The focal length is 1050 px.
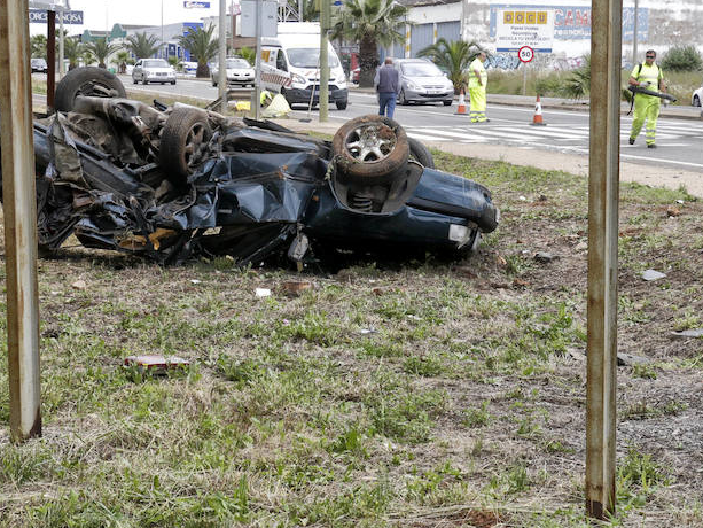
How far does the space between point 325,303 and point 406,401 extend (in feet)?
7.76

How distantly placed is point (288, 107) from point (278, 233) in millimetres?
19819

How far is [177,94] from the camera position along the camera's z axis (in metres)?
41.7

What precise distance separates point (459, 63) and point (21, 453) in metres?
46.7

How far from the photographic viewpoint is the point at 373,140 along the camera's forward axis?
8245mm

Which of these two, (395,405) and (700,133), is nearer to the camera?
(395,405)

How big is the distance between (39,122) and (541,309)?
170 inches

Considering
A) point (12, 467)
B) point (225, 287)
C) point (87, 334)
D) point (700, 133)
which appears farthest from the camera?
point (700, 133)

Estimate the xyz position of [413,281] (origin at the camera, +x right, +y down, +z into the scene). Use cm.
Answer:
(47, 14, 798)

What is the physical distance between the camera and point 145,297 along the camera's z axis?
7136 mm

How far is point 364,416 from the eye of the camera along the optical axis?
15.0ft

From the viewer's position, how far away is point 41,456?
390 cm

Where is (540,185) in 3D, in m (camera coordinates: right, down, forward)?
(2.29, -0.95, 12.57)

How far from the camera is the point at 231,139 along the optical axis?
8371 millimetres

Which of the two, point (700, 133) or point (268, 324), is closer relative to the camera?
point (268, 324)

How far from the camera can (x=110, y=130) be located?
866cm

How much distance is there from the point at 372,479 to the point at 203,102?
29087mm

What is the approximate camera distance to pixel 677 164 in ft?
52.9

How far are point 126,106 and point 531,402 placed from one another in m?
4.93

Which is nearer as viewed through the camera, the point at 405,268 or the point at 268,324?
the point at 268,324

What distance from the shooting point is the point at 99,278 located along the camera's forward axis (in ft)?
25.7

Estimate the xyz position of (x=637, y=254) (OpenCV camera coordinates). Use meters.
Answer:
(2.36, -0.08, 8.59)

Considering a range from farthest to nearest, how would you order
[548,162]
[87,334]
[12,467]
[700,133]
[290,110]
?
[290,110], [700,133], [548,162], [87,334], [12,467]
